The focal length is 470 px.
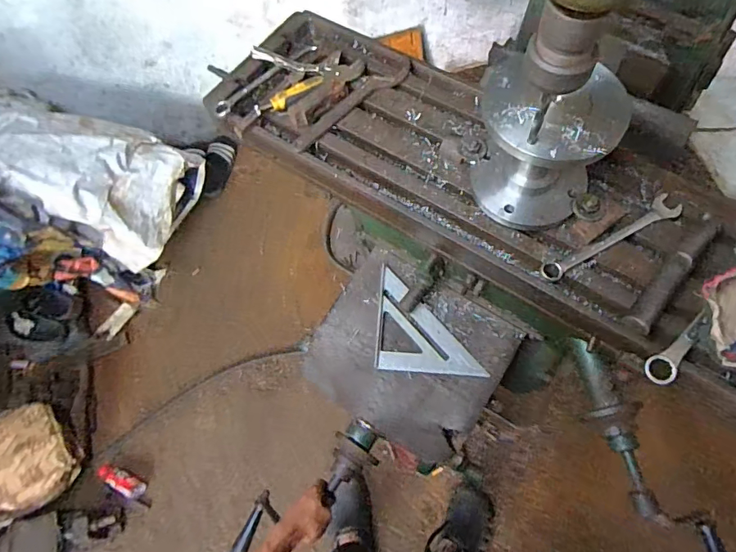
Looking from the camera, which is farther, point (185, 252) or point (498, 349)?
point (185, 252)

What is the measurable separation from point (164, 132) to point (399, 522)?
162.9cm

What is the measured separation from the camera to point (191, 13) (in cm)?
150.6

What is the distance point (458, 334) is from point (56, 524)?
1354 millimetres

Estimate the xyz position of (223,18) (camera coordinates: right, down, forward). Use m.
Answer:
(-0.480, -0.866, 1.552)

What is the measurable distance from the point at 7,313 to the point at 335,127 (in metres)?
1.342

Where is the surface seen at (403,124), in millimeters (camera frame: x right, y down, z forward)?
(57, -242, 728)

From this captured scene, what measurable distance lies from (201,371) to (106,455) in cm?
34.8

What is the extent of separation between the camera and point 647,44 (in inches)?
29.32

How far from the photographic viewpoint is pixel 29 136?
1.350m

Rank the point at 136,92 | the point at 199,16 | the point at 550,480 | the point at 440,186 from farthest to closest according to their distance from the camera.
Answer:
the point at 136,92, the point at 199,16, the point at 550,480, the point at 440,186

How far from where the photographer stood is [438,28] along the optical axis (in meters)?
1.732

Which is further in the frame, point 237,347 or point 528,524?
point 237,347

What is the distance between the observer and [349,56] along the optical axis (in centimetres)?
77.4

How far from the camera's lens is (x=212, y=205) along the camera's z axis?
5.861ft

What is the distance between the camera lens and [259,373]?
5.222 ft

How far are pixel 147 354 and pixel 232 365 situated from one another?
300 mm

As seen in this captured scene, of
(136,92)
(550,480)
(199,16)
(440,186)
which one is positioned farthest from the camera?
(136,92)

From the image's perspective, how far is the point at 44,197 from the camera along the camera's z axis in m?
1.348

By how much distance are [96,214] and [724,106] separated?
6.735ft

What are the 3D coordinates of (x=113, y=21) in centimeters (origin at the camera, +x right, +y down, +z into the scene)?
(-77.8, -78.3, 144.1)

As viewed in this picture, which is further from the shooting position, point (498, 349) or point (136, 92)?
point (136, 92)

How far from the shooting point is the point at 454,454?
2.398 feet
